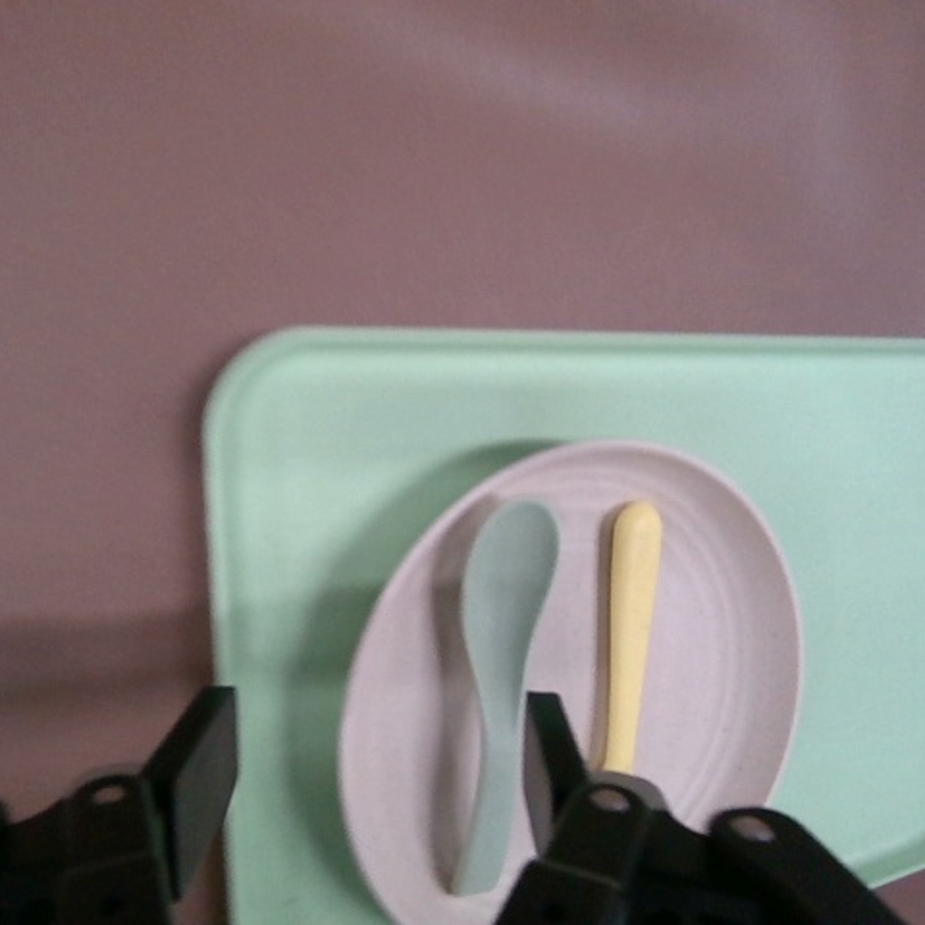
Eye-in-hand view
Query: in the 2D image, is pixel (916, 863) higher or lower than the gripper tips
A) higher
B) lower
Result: B
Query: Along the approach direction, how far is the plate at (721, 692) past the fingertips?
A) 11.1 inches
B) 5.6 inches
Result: B
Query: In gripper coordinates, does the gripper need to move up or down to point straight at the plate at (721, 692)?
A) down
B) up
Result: A
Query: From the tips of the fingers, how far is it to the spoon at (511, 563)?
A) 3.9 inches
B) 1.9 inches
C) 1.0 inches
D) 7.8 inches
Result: A
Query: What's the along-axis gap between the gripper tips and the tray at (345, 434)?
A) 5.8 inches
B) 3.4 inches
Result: B
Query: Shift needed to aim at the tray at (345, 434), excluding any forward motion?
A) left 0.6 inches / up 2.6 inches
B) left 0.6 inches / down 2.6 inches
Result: A
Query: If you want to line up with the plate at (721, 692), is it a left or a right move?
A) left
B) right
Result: B
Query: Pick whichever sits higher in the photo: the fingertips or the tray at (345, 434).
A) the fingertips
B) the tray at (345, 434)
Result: B
